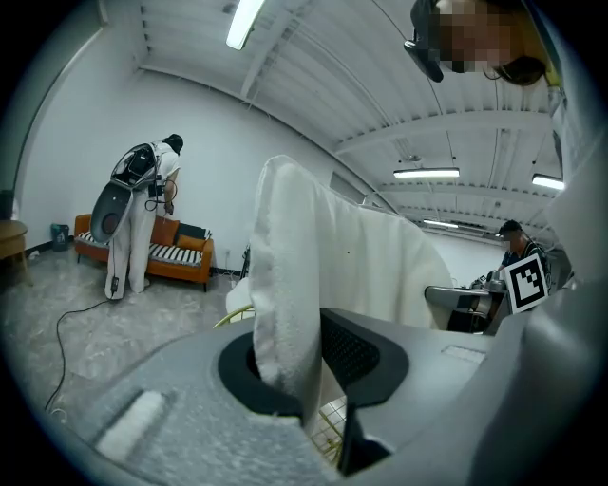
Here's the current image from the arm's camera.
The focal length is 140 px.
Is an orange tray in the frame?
no
Give me the depth of pixel (353,125). Give it in metres. A rough figure will do.
2.0 m
Pixel (395,244) closer than 0.4 m to the lens?
yes
Find the orange sofa. Give the pixel, then the depth in metres.
(180,253), 1.3 m
